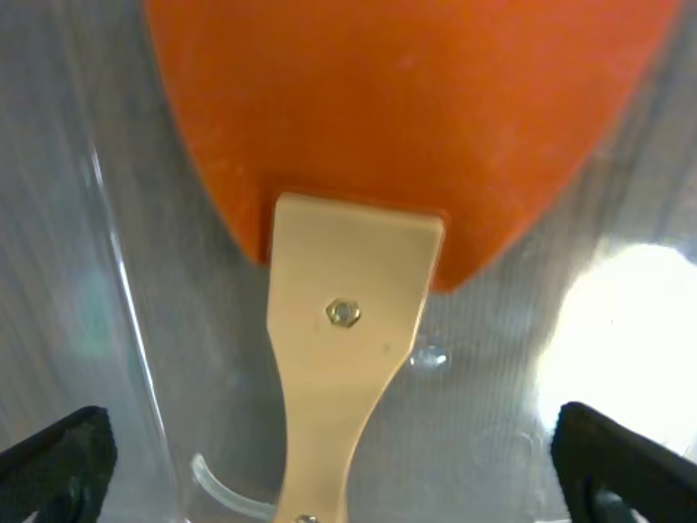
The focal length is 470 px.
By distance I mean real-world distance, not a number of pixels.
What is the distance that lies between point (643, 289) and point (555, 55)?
68 mm

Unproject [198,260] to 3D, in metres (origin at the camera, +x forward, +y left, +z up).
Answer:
(0.120, 0.039, 0.000)

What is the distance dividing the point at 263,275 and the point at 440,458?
8.6cm

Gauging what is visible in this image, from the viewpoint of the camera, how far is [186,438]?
155mm

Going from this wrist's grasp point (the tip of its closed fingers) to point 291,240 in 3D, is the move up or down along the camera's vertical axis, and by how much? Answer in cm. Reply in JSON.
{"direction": "up", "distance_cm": 3.8}

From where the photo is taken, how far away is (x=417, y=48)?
0.081 metres

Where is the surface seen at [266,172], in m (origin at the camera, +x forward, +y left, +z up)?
(0.095, 0.017, 0.018)

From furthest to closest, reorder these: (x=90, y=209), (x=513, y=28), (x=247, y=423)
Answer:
(x=247, y=423)
(x=90, y=209)
(x=513, y=28)

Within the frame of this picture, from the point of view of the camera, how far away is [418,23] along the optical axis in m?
0.079

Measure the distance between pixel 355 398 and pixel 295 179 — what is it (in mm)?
53

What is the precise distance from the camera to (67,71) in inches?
3.85

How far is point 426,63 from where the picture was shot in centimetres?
8.2

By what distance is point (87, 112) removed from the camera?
0.101m

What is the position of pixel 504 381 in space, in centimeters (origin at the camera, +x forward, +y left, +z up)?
(13.6, -4.5, -3.5)

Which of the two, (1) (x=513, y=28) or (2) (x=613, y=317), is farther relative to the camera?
(2) (x=613, y=317)

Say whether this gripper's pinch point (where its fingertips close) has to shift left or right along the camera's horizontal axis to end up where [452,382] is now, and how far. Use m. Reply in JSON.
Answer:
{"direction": "right", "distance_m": 0.033}

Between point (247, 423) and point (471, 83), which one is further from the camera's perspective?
point (247, 423)

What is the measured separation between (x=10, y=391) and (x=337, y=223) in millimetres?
131

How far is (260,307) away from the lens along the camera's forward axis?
0.126 meters

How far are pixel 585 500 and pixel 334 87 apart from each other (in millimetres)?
88

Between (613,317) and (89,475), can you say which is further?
(613,317)

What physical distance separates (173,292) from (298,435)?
5.0 cm

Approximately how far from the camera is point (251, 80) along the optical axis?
8.6 centimetres

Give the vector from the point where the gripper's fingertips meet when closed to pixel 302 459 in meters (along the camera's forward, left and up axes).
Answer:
(0.028, 0.009, -0.018)

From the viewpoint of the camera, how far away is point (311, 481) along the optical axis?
127 mm

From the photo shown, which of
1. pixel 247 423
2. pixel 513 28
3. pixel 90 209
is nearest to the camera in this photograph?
pixel 513 28

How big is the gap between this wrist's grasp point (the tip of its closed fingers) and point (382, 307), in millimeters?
27
